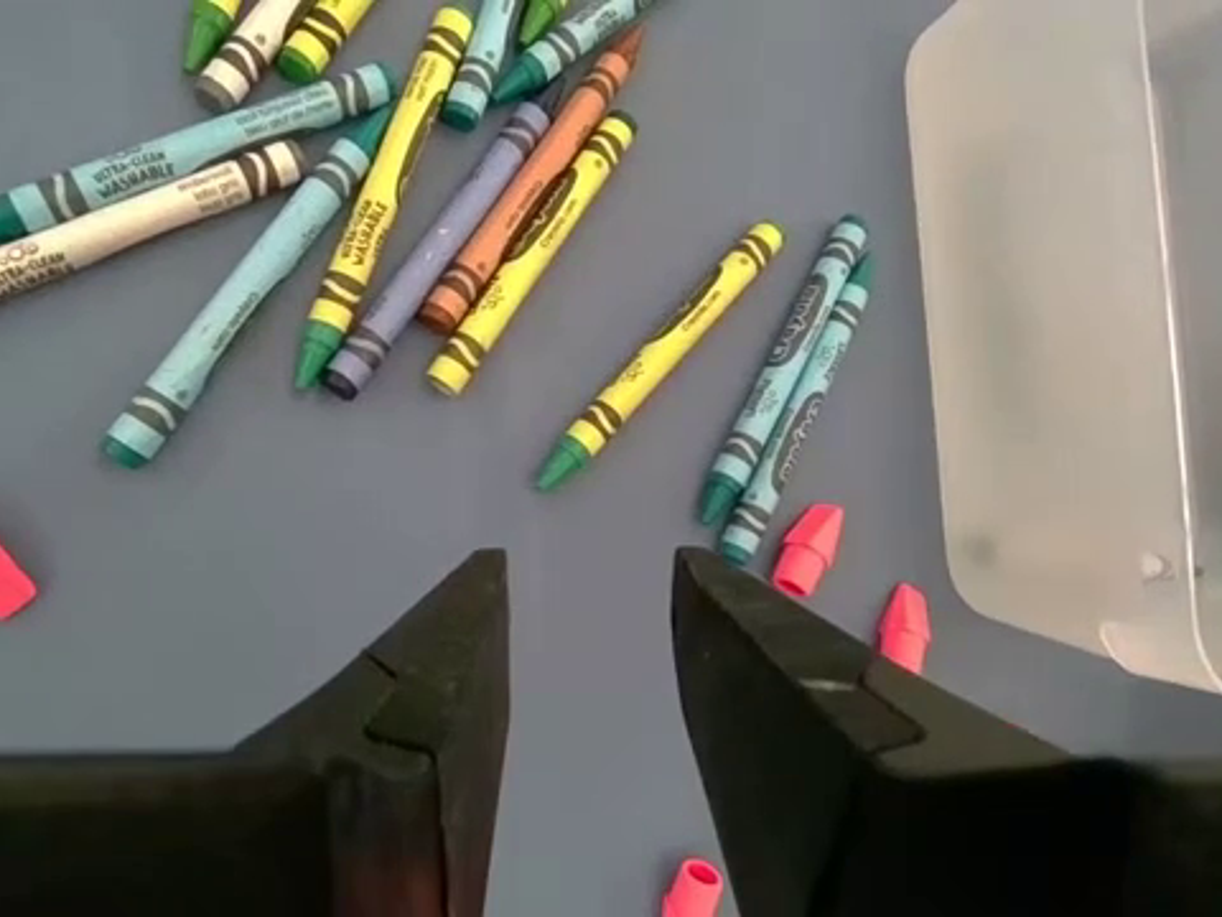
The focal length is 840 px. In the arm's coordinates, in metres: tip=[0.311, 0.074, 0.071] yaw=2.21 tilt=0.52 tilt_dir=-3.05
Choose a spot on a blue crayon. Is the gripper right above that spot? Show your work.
Blue crayon: at (148, 421)
Spot straight below the gripper: (466, 562)
Offset right in the image ≈ -0.065 m
Offset up in the image ≈ 0.028 m
Image right, in the arm's axes = (cos(yaw), sin(yaw)) = (cos(2.21), sin(2.21)) = (-0.597, 0.803)
Image up, in the arm's axes = (-sin(yaw), cos(yaw)) = (-0.803, -0.597)
Move = offset right × image right + offset up × image up = -0.065 × (-0.597, 0.803) + 0.028 × (-0.803, -0.597) = (0.016, -0.069) m
Target = tip + move = (0.311, 0.074) + (0.016, -0.069) = (0.327, 0.005) m
Distance to move = √(0.016² + (-0.069)²) = 0.071 m
Lined up (within 0.02 m)? 0.071 ≥ 0.02, so no
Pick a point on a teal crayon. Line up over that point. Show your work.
Teal crayon: at (126, 174)
Spot straight below the gripper: (466, 562)
Offset right in the image ≈ -0.070 m
Offset up in the image ≈ 0.076 m
Image right, in the arm's axes = (cos(yaw), sin(yaw)) = (cos(2.21), sin(2.21)) = (-0.597, 0.803)
Image up, in the arm's axes = (-sin(yaw), cos(yaw)) = (-0.803, -0.597)
Move = offset right × image right + offset up × image up = -0.070 × (-0.597, 0.803) + 0.076 × (-0.803, -0.597) = (-0.019, -0.102) m
Target = tip + move = (0.311, 0.074) + (-0.019, -0.102) = (0.292, -0.028) m
Distance to move = √((-0.019)² + (-0.102)²) = 0.104 m
Already lined up (within 0.02 m)? 0.104 ≥ 0.02, so no
